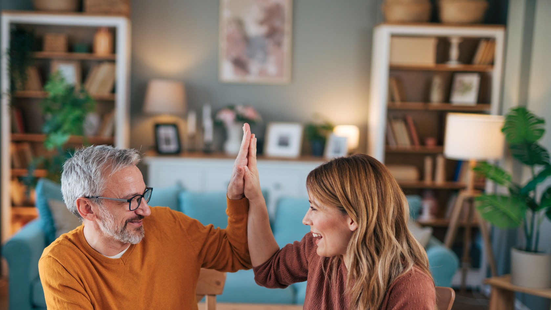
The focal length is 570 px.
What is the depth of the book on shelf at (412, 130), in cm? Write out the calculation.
Endpoints: (408, 114), (417, 146)
True size: about 28.6 cm
Apparent size = sqrt((417 - 408)^2 + (146 - 114)^2) = 33 px
Depth = focal length * true size / apparent size = 570 * 28.6 / 33 = 494.0 cm
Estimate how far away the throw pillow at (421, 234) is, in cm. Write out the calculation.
Endpoints: (407, 224), (431, 236)
True size: about 15.0 cm
Apparent size = sqrt((431 - 407)^2 + (236 - 224)^2) = 27 px
Depth = focal length * true size / apparent size = 570 * 15.0 / 27 = 316.7 cm
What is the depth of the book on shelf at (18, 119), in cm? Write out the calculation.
Endpoints: (17, 107), (18, 133)
True size: about 21.5 cm
Apparent size = sqrt((18 - 17)^2 + (133 - 107)^2) = 26 px
Depth = focal length * true size / apparent size = 570 * 21.5 / 26 = 471.3 cm
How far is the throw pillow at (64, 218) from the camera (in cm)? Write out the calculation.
Endpoints: (49, 198), (58, 237)
True size: about 23.2 cm
Apparent size = sqrt((58 - 49)^2 + (237 - 198)^2) = 40 px
Depth = focal length * true size / apparent size = 570 * 23.2 / 40 = 330.6 cm
